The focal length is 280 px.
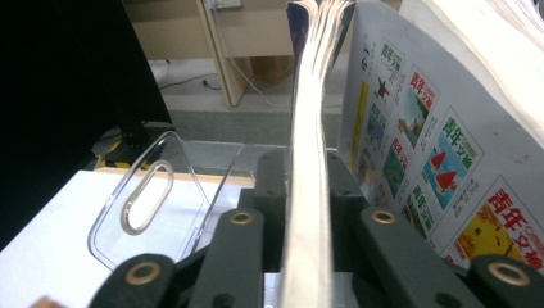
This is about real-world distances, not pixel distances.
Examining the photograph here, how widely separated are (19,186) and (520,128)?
154.2cm

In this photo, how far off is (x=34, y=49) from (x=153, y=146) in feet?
4.22

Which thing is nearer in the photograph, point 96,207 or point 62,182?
point 96,207

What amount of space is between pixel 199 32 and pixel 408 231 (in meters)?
1.64

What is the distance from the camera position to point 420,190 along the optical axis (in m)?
0.10

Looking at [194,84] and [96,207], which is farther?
[194,84]

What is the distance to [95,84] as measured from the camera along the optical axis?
133.6 cm

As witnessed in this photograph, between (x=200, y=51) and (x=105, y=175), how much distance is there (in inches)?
50.06

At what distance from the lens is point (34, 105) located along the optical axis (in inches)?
45.92

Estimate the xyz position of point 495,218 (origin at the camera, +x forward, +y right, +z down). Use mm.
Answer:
(77, 63, 18)

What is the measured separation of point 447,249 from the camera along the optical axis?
3.99 inches

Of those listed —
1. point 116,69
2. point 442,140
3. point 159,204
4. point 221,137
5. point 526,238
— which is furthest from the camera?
point 221,137

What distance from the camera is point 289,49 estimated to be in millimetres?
1459

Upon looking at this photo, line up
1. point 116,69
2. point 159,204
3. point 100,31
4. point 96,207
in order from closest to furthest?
1. point 159,204
2. point 96,207
3. point 100,31
4. point 116,69

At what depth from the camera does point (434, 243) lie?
109 mm

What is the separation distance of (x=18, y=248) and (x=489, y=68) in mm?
548

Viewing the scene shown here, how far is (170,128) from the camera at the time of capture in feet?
5.39

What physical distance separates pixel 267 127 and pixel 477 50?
151.9 centimetres

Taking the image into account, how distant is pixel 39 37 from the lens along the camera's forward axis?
1151mm

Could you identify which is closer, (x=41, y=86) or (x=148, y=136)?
(x=41, y=86)

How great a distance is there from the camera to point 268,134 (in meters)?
1.54

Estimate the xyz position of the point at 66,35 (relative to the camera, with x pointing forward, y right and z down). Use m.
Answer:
(1.175, -0.873, -0.507)

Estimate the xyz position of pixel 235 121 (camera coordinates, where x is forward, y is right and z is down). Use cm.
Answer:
(167.8, -21.8, -20.0)
